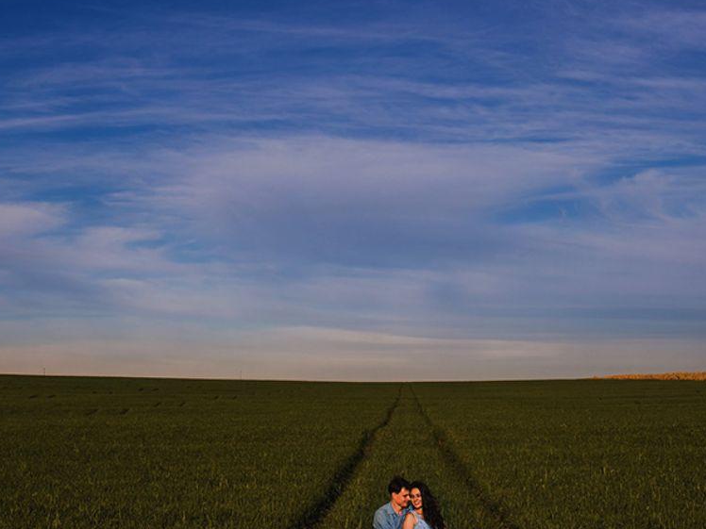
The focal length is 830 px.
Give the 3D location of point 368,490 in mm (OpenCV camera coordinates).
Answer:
(308, 4350, 15825)

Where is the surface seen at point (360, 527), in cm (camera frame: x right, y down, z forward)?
(11, 381, 1194)

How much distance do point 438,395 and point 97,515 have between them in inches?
2446

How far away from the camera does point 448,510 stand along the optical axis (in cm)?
1319

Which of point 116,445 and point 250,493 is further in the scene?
point 116,445

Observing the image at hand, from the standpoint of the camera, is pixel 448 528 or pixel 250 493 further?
pixel 250 493

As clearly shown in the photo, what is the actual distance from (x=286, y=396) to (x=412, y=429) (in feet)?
127

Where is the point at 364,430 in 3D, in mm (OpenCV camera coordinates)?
(477, 6446, 32004)

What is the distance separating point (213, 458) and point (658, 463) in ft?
38.0

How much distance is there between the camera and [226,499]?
15.0m

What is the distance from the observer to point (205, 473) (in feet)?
62.7

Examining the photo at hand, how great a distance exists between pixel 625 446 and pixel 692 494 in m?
10.3

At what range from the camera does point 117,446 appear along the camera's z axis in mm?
26258

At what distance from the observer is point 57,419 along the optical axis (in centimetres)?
4081

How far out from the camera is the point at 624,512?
41.8 feet

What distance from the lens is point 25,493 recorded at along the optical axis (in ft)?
54.0

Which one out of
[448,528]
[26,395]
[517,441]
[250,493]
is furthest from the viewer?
[26,395]

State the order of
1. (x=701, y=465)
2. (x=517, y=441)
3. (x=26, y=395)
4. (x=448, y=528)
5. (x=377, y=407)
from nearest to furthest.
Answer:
(x=448, y=528) → (x=701, y=465) → (x=517, y=441) → (x=377, y=407) → (x=26, y=395)

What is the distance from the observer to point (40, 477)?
1891cm

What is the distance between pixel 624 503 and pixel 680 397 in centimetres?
5170

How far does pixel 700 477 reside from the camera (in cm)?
1702

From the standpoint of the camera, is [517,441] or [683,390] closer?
[517,441]

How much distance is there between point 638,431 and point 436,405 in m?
23.3
